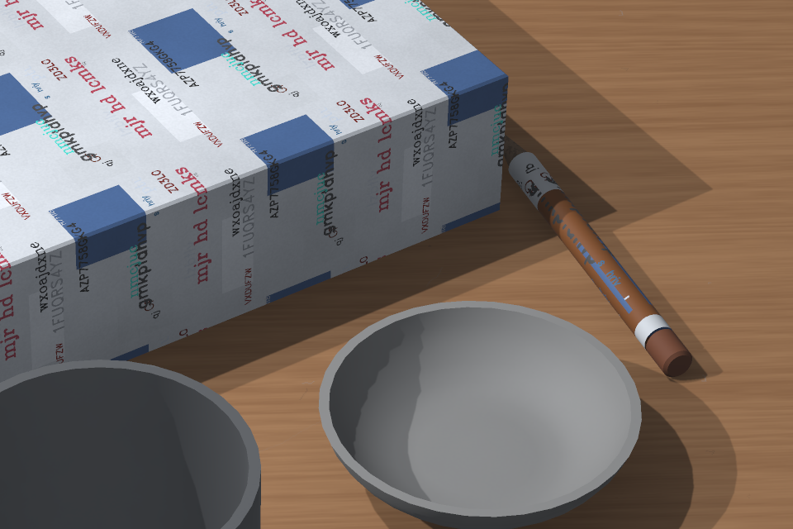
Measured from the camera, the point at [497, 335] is 0.987 m away.
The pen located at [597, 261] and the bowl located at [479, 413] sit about 0.076 m from each other.
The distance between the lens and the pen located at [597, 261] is 1.026 m.
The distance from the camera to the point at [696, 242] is 1.050 m.
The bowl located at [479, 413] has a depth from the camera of 0.977 m.
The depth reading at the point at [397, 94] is 1.014 m.
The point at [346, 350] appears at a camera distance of 0.968 m.
